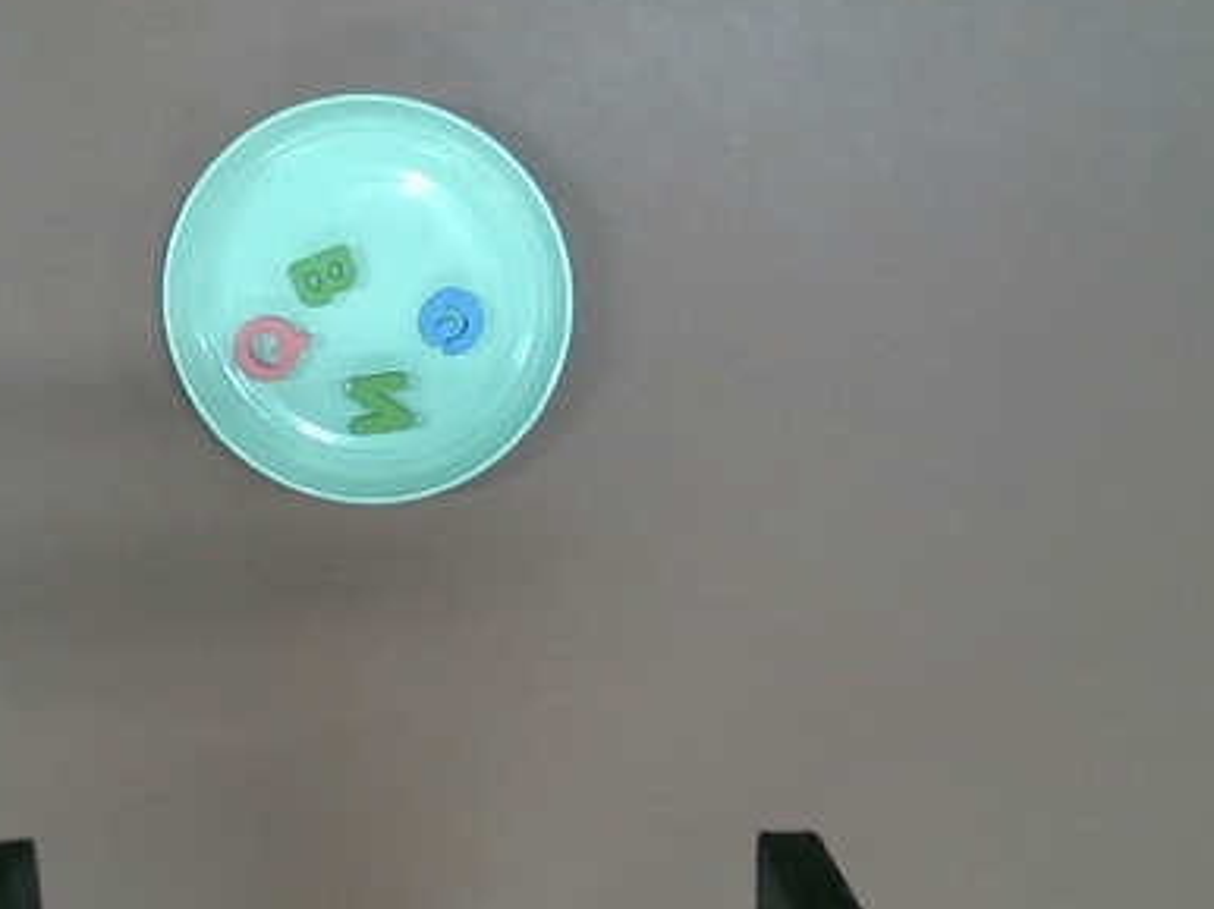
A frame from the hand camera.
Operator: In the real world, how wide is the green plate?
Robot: I'd put it at 196 mm.
